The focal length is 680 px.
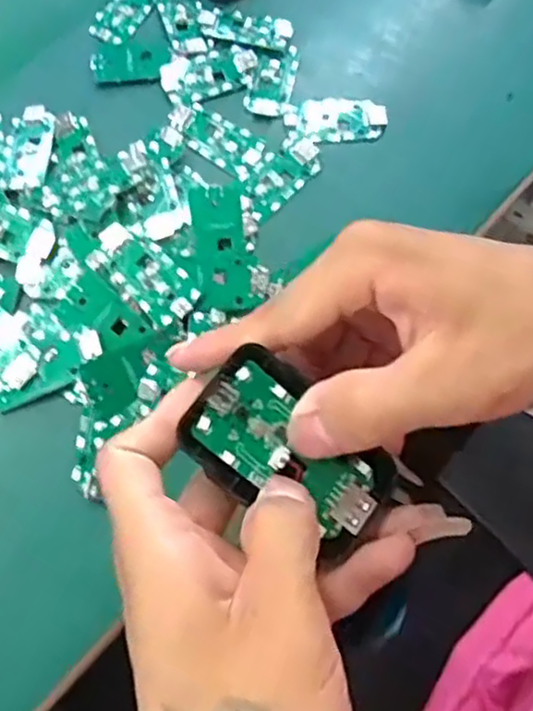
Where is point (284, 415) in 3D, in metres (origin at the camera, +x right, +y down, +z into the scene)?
(0.005, 0.019, 0.244)

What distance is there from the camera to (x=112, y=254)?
373 mm

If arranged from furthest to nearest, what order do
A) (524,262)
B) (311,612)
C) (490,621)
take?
1. (490,621)
2. (524,262)
3. (311,612)

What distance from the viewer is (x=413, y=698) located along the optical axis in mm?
529

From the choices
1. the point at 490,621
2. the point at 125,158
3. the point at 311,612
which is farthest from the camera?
the point at 490,621

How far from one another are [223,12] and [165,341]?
24.6cm

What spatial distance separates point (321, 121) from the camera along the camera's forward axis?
425 mm

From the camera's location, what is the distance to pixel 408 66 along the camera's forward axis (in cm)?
47.9

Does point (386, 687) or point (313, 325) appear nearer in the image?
point (313, 325)

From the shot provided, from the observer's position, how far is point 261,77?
432 millimetres

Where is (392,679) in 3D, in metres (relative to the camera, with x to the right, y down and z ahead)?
(0.080, 0.211, 0.529)

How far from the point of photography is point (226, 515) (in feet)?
0.82

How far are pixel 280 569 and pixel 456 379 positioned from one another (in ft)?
0.25

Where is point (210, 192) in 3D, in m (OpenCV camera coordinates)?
(-0.034, -0.097, 0.394)

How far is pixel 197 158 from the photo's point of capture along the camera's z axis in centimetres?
41.4

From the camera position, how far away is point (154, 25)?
0.44 m

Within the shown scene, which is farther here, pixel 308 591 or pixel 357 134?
pixel 357 134

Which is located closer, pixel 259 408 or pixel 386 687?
pixel 259 408

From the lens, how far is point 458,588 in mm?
526

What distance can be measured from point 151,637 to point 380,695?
37.6 centimetres

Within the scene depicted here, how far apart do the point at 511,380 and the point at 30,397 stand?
24.2cm

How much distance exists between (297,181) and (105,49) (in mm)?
166
